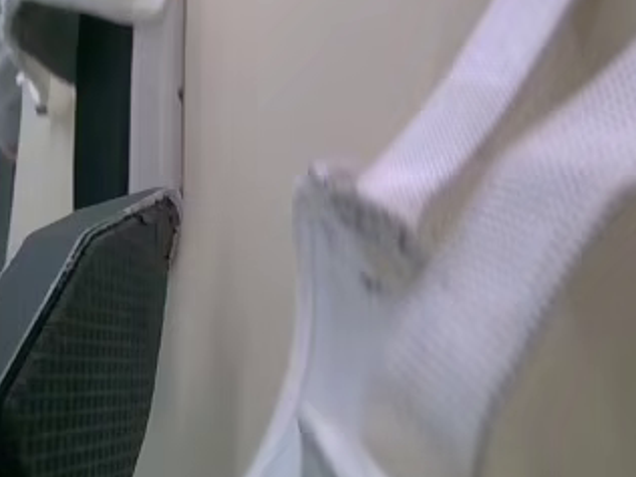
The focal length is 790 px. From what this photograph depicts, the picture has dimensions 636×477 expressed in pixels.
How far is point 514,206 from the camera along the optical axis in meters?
0.09

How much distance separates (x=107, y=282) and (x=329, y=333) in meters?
0.06

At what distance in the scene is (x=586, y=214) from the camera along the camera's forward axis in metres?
0.09

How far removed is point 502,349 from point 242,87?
0.21 meters

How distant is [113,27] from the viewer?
338 mm

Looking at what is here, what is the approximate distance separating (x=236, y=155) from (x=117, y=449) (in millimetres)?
210

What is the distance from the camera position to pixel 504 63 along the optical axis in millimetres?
136

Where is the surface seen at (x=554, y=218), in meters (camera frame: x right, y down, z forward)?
(0.028, -0.002, 0.090)

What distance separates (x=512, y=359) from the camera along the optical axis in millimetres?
93

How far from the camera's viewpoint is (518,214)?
0.09 metres

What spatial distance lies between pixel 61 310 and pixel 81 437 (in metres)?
0.01

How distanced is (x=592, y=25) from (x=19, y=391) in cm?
10.9

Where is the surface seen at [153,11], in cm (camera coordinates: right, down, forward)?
(-7.0, -9.7, 33.2)

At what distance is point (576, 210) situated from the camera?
0.09 m

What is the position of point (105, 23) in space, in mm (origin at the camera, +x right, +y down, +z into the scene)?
(-93, -95, 343)

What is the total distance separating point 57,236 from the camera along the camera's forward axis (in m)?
0.08

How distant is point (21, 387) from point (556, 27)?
0.11 meters

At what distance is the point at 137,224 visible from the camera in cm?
9.2
